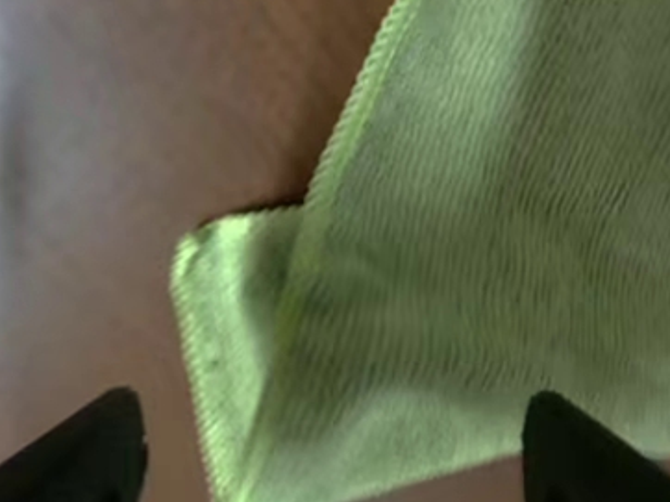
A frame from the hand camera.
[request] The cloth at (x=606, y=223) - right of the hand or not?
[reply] yes
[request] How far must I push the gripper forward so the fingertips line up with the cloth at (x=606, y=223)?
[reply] 2.4 in
